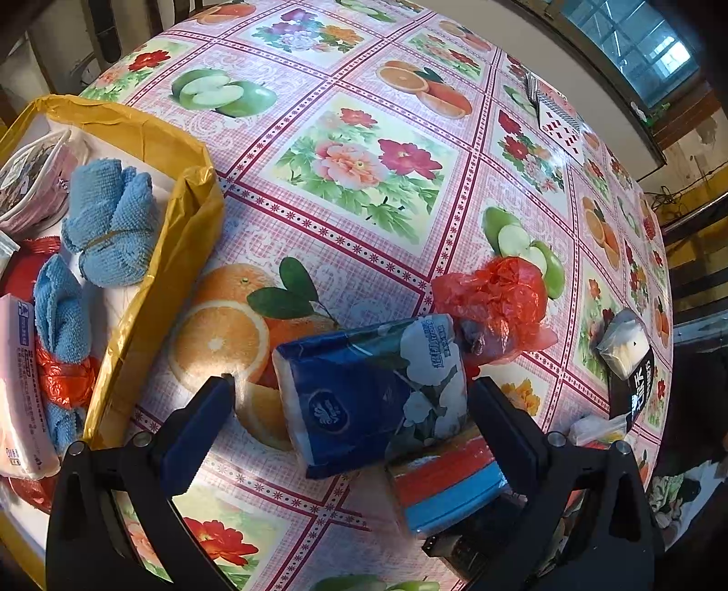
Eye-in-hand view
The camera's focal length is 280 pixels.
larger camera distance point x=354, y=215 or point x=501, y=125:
Point x=501, y=125.
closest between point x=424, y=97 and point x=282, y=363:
Point x=282, y=363.
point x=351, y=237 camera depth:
5.5 inches.
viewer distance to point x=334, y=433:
3.7 inches.
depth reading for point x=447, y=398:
4.2 inches.
